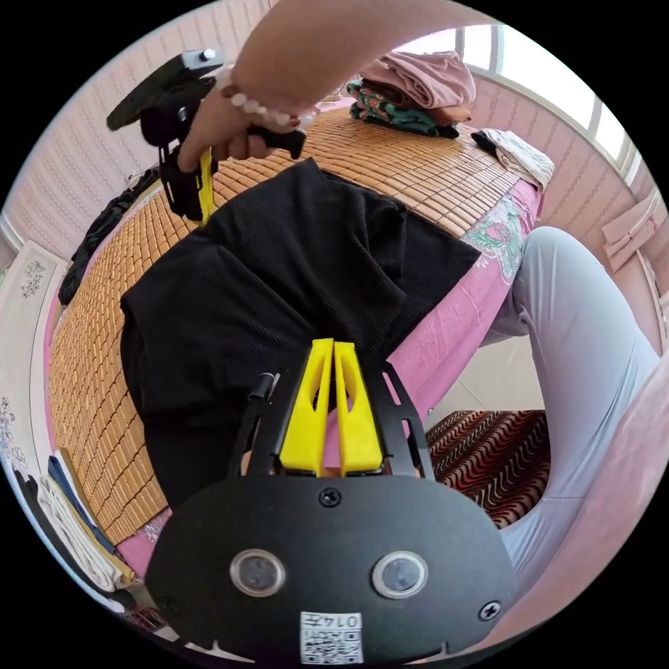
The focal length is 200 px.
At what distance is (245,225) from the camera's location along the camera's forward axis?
9.12 inches

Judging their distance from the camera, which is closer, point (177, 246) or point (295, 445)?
point (295, 445)

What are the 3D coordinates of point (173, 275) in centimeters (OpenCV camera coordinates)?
(-22.7, -8.4, 22.2)

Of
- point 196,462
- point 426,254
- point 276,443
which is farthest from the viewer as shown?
point 426,254

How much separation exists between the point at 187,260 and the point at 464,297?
1.203 ft

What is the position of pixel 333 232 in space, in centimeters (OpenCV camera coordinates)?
(-0.2, -11.5, 20.9)

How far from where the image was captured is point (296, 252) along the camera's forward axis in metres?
0.206

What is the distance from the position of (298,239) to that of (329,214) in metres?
0.051

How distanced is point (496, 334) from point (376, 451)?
483 mm

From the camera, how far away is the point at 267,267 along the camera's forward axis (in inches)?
7.93

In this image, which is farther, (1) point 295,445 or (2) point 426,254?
(2) point 426,254

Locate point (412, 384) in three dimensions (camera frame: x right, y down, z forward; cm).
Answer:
(7.6, 4.8, 18.2)

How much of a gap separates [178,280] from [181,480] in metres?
0.246

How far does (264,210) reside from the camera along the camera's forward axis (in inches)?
9.45

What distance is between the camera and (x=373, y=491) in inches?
1.77

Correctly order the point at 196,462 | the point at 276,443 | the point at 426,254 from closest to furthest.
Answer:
the point at 276,443
the point at 196,462
the point at 426,254

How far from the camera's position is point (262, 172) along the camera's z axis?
13.69 inches

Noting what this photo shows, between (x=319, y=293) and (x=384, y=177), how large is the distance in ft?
0.920

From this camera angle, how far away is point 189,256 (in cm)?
23.1

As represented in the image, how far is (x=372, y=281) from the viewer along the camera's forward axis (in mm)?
184

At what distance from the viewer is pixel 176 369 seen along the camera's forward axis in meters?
0.177

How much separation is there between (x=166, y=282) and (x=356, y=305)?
26.6 cm

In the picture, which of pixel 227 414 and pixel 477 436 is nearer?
pixel 227 414
